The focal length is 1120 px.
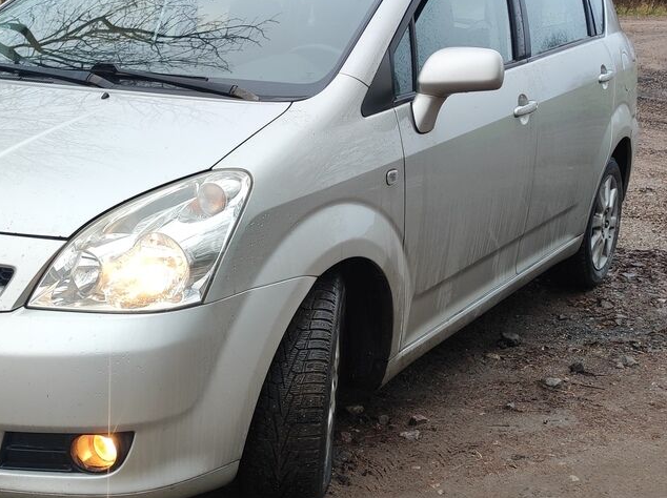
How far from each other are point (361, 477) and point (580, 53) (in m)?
2.33

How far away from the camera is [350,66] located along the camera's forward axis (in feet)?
10.7

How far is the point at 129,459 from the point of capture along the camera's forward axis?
8.44 feet

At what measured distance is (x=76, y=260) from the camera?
253 cm

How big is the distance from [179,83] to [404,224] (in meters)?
0.78

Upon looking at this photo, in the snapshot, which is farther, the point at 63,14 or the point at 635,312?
the point at 635,312

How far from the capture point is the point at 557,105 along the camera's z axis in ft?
14.8

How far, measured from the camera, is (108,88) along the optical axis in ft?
10.7

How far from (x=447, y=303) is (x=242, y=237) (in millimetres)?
1304

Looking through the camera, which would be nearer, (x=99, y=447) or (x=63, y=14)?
(x=99, y=447)

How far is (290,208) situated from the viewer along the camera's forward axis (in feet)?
9.30

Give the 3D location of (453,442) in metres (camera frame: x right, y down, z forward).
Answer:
(0.39, 0.64, 3.79)

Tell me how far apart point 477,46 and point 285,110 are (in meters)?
1.14

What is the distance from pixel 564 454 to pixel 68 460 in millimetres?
1838

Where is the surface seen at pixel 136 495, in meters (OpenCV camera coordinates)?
(-0.47, 0.58, 2.61)

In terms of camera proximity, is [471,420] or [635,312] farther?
[635,312]

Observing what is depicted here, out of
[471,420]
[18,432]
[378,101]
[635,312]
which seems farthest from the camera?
[635,312]

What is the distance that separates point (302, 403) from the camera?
2.90m

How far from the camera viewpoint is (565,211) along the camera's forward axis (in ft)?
15.9

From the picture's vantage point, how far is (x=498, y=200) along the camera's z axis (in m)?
4.01

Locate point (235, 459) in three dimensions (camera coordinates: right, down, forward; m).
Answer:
(-0.25, 0.53, 2.81)

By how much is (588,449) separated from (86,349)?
2.02 metres

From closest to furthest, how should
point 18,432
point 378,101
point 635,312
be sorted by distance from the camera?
point 18,432 → point 378,101 → point 635,312
